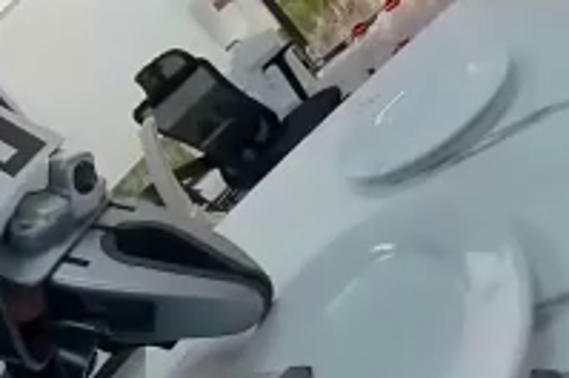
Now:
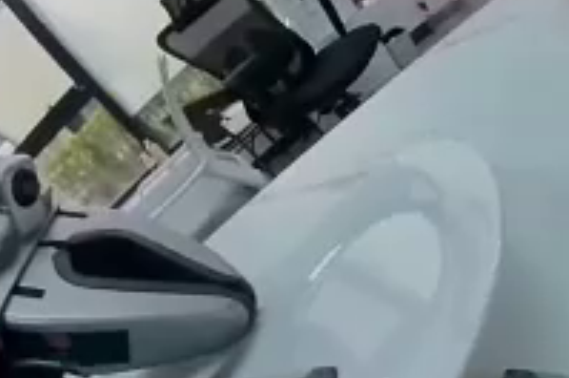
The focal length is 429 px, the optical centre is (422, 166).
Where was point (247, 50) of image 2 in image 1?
[217, 120]
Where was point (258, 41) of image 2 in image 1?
[227, 112]
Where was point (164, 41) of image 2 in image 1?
[140, 116]
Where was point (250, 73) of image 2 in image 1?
[224, 138]
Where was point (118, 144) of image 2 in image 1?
hidden
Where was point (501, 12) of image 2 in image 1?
[447, 16]
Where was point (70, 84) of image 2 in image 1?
hidden
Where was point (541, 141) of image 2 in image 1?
[490, 36]
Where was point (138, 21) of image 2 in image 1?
[105, 106]
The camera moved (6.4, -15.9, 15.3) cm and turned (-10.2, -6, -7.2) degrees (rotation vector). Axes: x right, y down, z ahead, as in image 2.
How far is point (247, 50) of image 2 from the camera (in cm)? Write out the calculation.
Same point in image 1: (217, 120)
Lens distortion: too large to triangulate
Depth ≈ 184.0 cm
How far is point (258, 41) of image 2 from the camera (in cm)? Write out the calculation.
Same point in image 1: (227, 112)
Lens distortion: too large to triangulate
Depth ≈ 187.2 cm
